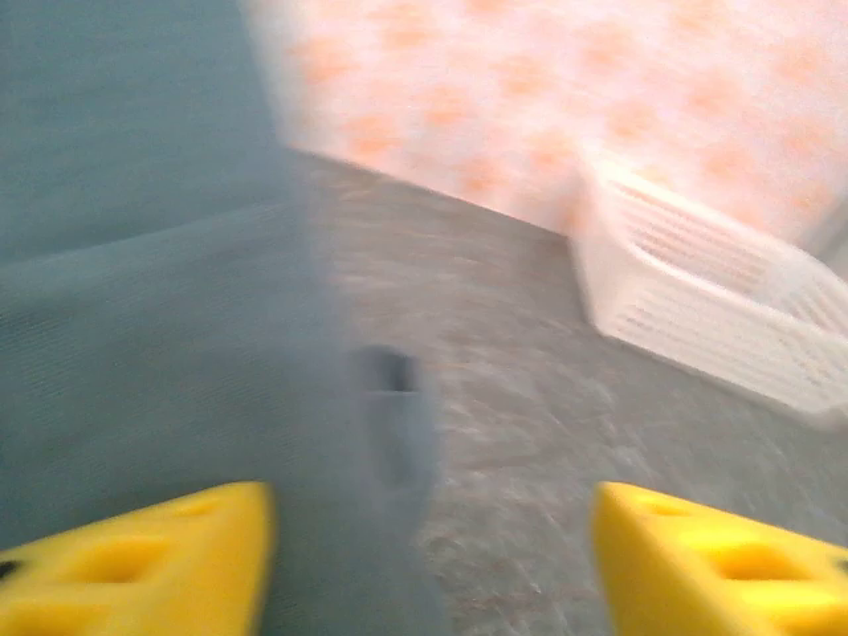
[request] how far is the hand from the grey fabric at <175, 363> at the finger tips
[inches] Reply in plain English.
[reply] The gap from the gripper tips to the grey fabric at <175, 363> is around 2.2 in.
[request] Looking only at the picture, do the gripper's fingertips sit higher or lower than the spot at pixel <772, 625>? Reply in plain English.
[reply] In the picture, the gripper's fingertips appear higher than the spot at pixel <772, 625>.
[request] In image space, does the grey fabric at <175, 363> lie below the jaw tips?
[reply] No.
